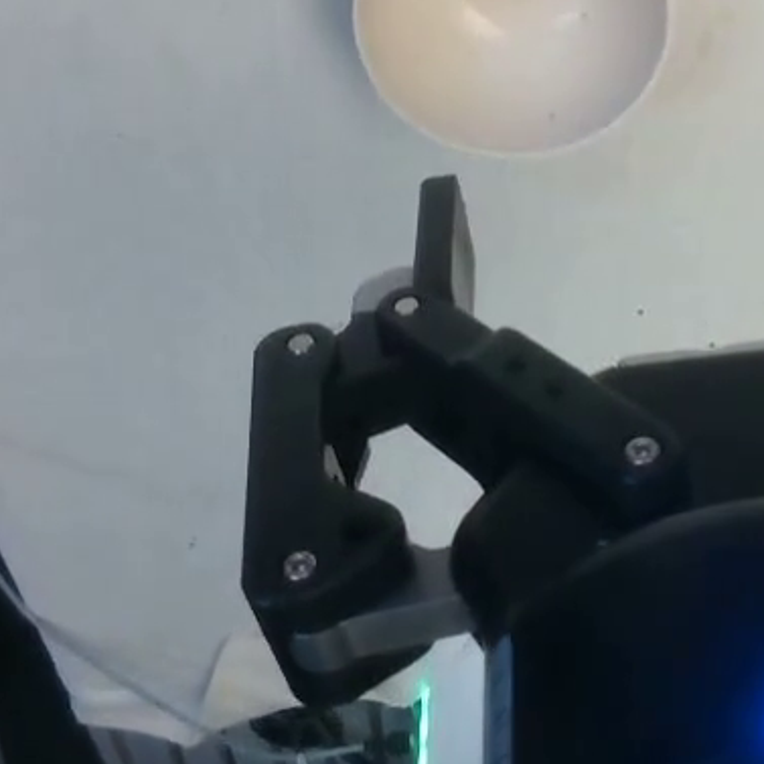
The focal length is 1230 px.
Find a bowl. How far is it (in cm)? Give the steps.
Position in the image: (511, 9)
Opposite edges: (353, 13), (667, 13)
Apparent size = 667 - 353 = 314 px
Real size ≈ 11.6 cm
Depth = focal length × real size / apparent size = 1230 × 11.6 / 314 = 45.4 cm
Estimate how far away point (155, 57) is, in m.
0.533
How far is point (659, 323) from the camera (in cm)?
63.7
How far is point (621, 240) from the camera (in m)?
0.599
